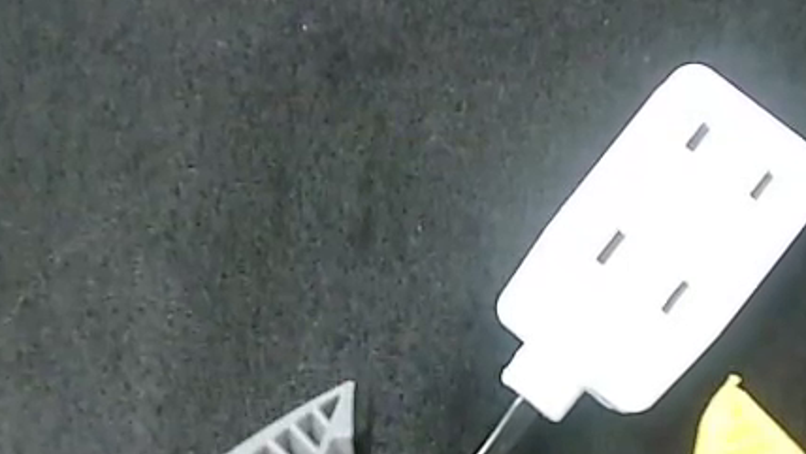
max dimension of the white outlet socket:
5.6 cm.
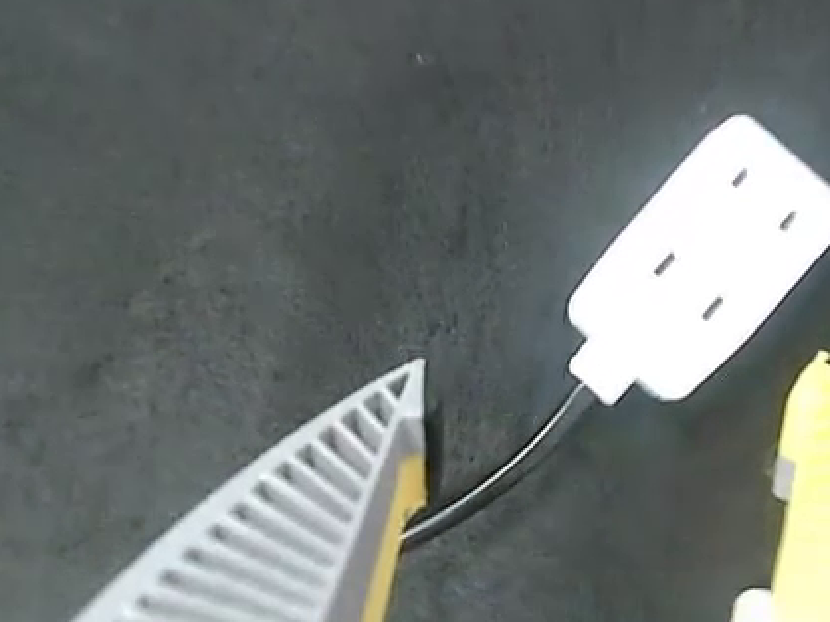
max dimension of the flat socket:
5.8 cm.
